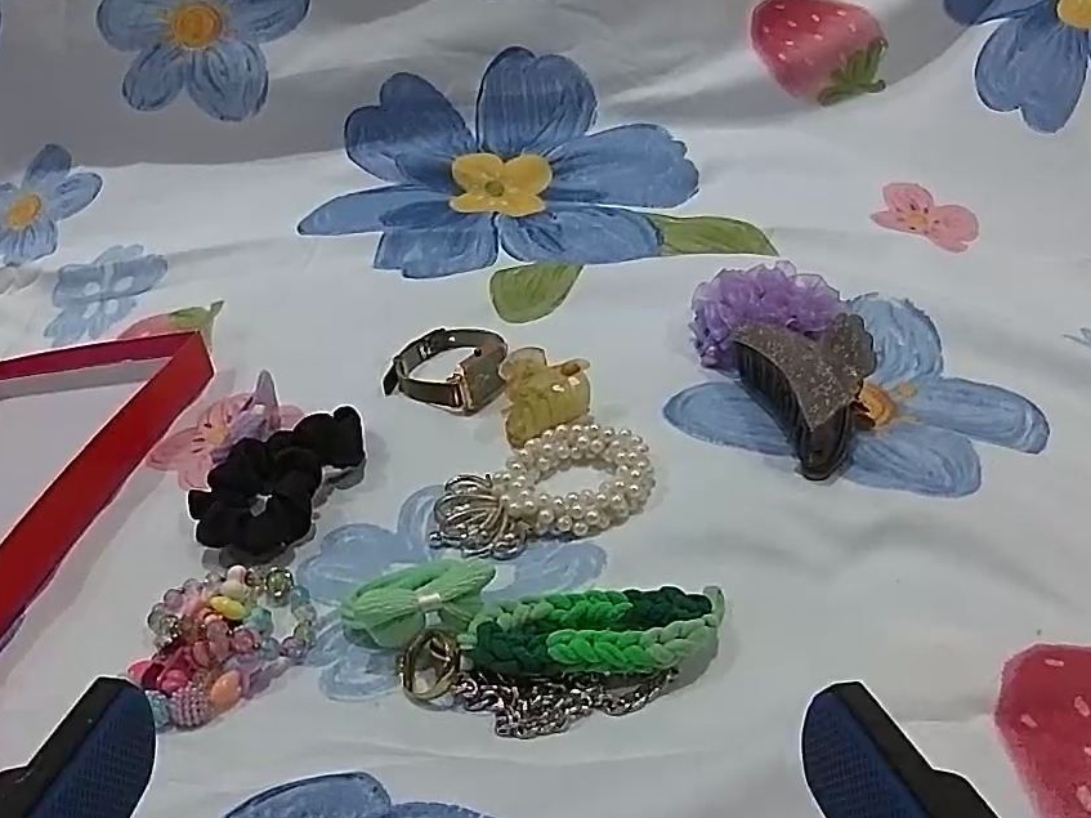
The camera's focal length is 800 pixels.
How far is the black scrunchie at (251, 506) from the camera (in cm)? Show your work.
Actual size ≈ 7.6 cm
Edges: (194, 520), (364, 458)
Apparent size = √((364 − 194)² + (520 − 458)²) = 181 px
Distance = focal length × actual size ÷ apparent size = 800 × 7.6 ÷ 181 = 33.6 cm
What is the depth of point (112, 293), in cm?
55.4
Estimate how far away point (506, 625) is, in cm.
24.8
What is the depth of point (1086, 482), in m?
0.26
